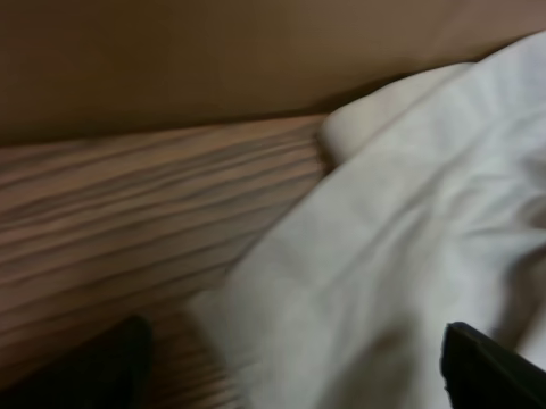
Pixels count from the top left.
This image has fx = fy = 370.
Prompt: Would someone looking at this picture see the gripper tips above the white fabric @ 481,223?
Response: no

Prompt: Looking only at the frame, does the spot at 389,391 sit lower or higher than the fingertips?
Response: lower

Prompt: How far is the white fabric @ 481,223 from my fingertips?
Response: 0.096 m

